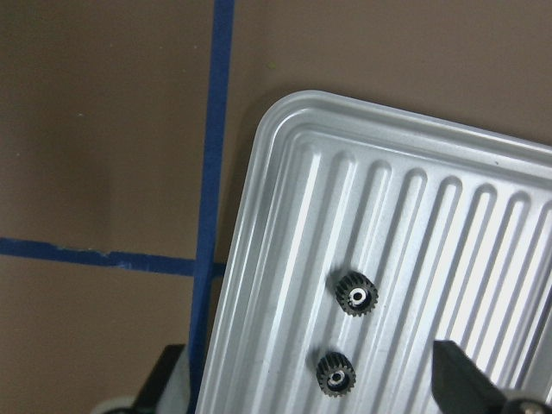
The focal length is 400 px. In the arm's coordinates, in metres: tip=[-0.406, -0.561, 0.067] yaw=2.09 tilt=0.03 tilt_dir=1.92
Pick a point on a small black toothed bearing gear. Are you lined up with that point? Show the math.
Small black toothed bearing gear: pixel (355, 291)
Going straight down, the gripper lands at: (294, 294)
Error right in the picture ≈ 0.032 m
Error up in the picture ≈ 0.004 m
Picture right, in the arm's axes = (cos(yaw), sin(yaw)) = (cos(2.09), sin(2.09)) = (-0.496, 0.868)
Picture up, in the arm's axes = (-sin(yaw), cos(yaw)) = (-0.868, -0.496)
Move = error right × picture right + error up × picture up = 0.032 × (-0.496, 0.868) + 0.004 × (-0.868, -0.496) = (-0.019, 0.026) m
Target = tip + move = (-0.406, -0.561) + (-0.019, 0.026) = (-0.425, -0.535) m
Length of the move = √((-0.019)² + 0.026²) = 0.032 m
Lined up (within 0.02 m)? 0.032 ≥ 0.02, so no
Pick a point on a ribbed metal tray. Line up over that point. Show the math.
Ribbed metal tray: pixel (429, 206)
Going straight down, the gripper lands at: (294, 294)
Error right in the picture ≈ 0.075 m
Error up in the picture ≈ 0.049 m
Picture right, in the arm's axes = (cos(yaw), sin(yaw)) = (cos(2.09), sin(2.09)) = (-0.496, 0.868)
Picture up, in the arm's axes = (-sin(yaw), cos(yaw)) = (-0.868, -0.496)
Move = error right × picture right + error up × picture up = 0.075 × (-0.496, 0.868) + 0.049 × (-0.868, -0.496) = (-0.080, 0.041) m
Target = tip + move = (-0.406, -0.561) + (-0.080, 0.041) = (-0.486, -0.520) m
Length of the move = √((-0.080)² + 0.041²) = 0.090 m
Lined up to begin with (within 0.02 m)? 0.090 ≥ 0.02, so no
